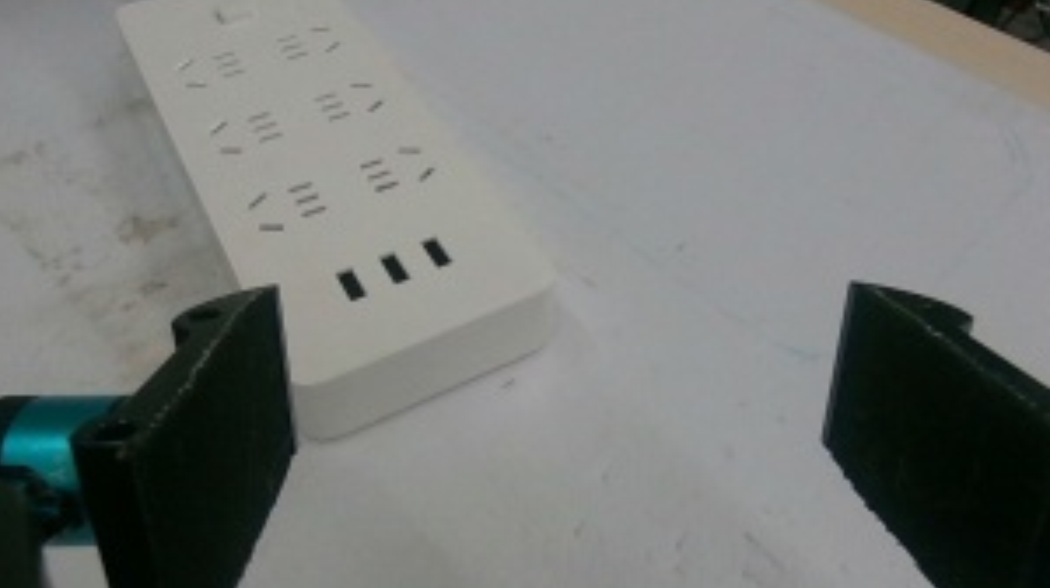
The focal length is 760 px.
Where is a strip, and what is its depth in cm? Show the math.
Location: (330, 183)
Opposite edges: (213, 231), (446, 127)
Size in the image = √((446 − 213)² + (231 − 127)²) = 255 px
Actual size ≈ 8.7 cm
Depth = focal length × actual size ÷ size in the image = 760 × 8.7 ÷ 255 = 25.9 cm
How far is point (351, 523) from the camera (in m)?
0.21
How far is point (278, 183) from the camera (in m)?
0.25
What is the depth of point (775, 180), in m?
0.30
